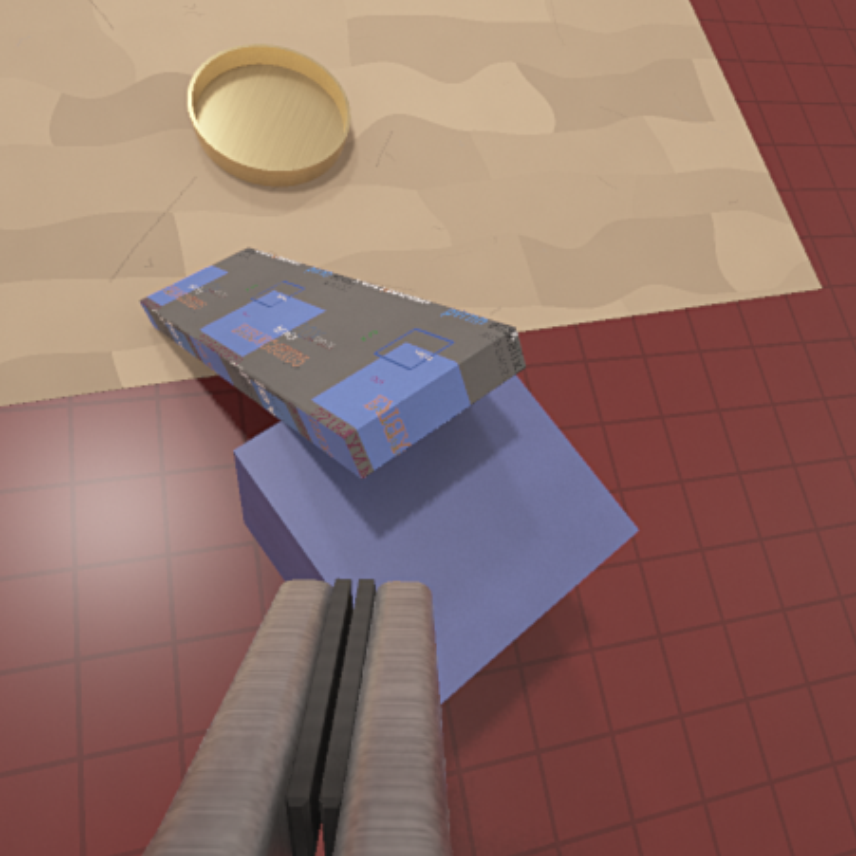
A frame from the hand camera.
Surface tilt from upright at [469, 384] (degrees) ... 46
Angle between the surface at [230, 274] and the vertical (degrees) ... 44
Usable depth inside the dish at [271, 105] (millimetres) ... 8
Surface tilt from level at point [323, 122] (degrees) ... 0
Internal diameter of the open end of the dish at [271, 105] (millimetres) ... 62
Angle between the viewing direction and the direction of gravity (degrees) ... 23
